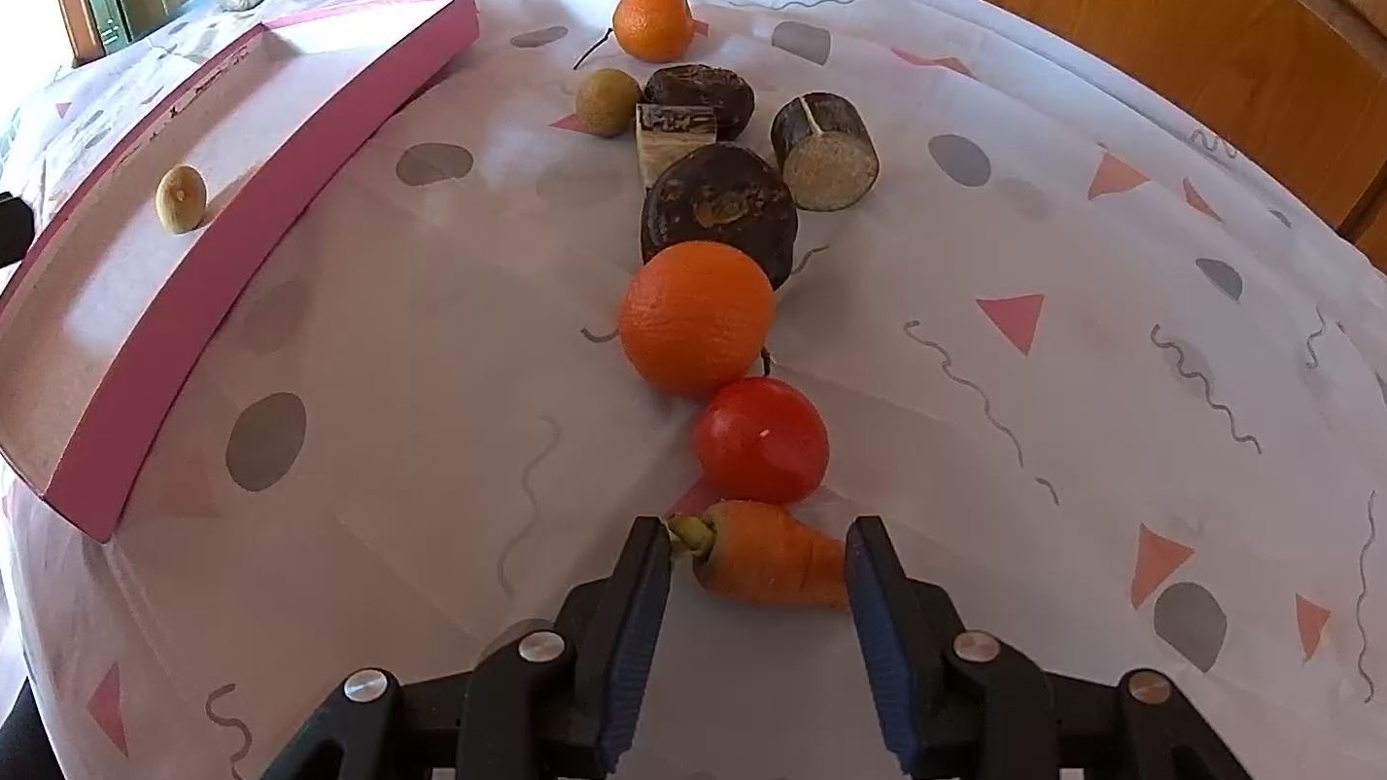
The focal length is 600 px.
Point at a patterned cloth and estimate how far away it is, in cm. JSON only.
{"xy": [1126, 404], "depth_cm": 17.6}
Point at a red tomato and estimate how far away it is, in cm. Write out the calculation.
Location: (759, 440)
Edge pixels: (693, 441), (827, 441)
Span in pixels = 827 - 693 = 134 px
True span: about 3.0 cm
Distance = focal length * true span / span in pixels = 600 * 3.0 / 134 = 13.4 cm
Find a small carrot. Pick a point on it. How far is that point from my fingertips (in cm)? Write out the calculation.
Where the fingertips would meet: at (760, 538), depth: about 12.9 cm
Small carrot: at (754, 553), depth: about 11.9 cm
Forward = object depth - fingertip depth = 11.9 - 12.9 = -1.0 cm
Right of the fingertips: about -0.1 cm
Down from the fingertips: about 0.0 cm
Straight-line distance = sqrt(forward^2 + right^2 + down^2) = sqrt((-1.0)^2 + (-0.1)^2 + 0.0^2) = 1.0 cm
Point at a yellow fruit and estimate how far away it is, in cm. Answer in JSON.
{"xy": [608, 97], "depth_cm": 20.3}
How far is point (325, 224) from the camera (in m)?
0.17
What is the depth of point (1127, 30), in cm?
27.6
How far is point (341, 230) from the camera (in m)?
0.17
